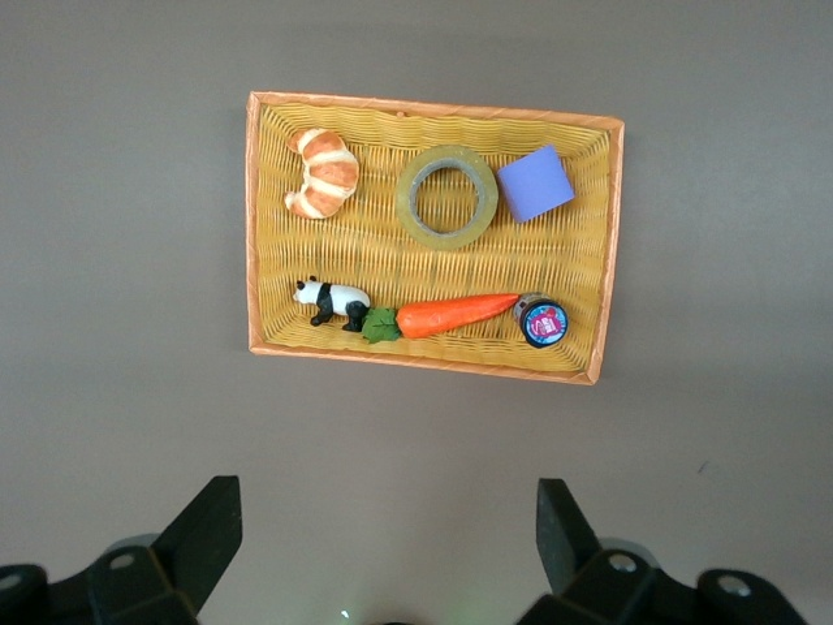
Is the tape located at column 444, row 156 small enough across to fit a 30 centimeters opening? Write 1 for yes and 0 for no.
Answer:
1
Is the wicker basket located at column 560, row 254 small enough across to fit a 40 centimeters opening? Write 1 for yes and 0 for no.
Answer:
1
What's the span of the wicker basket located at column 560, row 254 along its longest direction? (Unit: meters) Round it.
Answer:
It comes to about 0.40 meters.
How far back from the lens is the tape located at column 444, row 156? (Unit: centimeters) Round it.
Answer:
The tape located at column 444, row 156 sits about 54 centimeters away.
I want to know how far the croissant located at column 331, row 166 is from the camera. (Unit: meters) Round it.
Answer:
It's 0.55 meters away.
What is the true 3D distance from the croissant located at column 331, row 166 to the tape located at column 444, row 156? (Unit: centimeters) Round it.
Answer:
12 centimeters or so.
